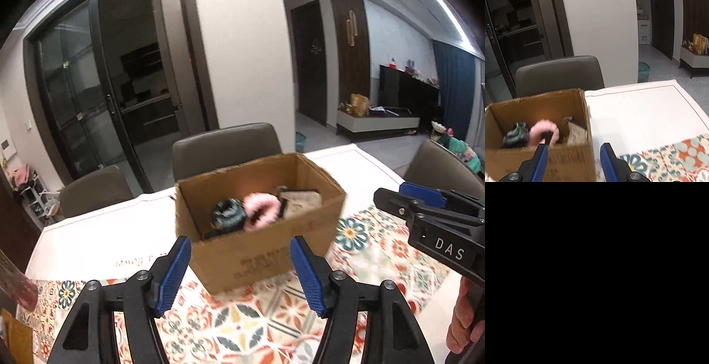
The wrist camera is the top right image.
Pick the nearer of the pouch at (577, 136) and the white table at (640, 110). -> The pouch, by the look of it.
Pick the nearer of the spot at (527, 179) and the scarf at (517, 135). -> The spot at (527, 179), by the look of it.
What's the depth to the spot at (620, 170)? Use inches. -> About 3.2 inches.
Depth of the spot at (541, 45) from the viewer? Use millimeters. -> I'd estimate 3053 millimeters.
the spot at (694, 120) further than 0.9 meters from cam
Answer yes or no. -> No.
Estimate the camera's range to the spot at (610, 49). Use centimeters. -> I'd estimate 131.3 centimeters.
